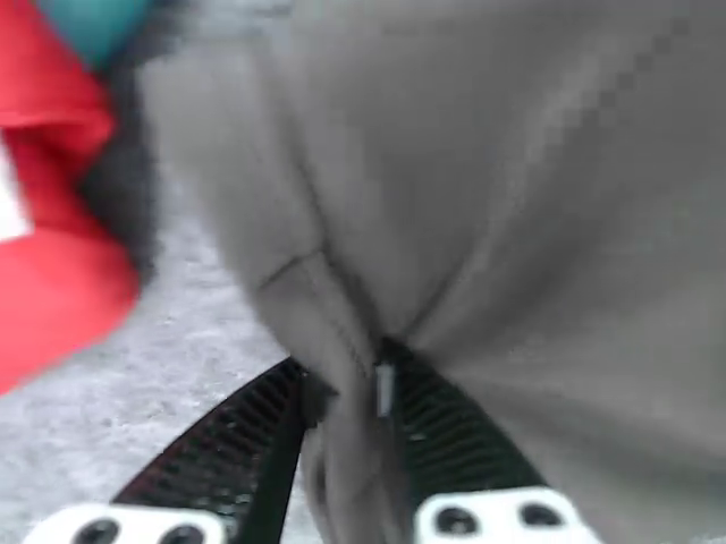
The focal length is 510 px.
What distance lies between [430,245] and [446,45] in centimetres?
3.6

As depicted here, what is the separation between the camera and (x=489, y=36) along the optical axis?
0.261ft

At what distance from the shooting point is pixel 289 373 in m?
0.11

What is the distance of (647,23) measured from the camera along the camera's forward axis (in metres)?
0.08

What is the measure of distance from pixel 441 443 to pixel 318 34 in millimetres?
70

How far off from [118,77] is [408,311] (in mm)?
68

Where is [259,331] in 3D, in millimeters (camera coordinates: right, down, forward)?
(-19, 13, 106)

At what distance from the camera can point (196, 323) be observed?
10.5cm

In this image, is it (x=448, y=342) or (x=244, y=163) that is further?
(x=448, y=342)

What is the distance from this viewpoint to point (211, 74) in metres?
0.08

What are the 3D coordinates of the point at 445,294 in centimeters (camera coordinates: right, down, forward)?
(1.9, 0.6, 10.7)

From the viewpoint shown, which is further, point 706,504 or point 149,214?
point 706,504

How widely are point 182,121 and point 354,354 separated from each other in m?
0.06

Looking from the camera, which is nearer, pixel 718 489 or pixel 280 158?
pixel 280 158

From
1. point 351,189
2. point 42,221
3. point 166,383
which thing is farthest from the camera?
point 166,383

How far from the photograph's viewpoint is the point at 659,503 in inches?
5.08

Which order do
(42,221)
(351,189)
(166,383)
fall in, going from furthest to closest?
1. (166,383)
2. (351,189)
3. (42,221)

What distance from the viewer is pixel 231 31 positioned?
79 millimetres

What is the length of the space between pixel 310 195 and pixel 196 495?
5.2cm

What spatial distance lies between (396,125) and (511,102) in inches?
0.76

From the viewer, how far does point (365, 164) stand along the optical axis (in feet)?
0.29

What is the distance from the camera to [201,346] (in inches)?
4.25

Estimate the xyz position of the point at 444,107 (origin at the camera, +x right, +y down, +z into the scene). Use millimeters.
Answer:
(15, -26, 85)
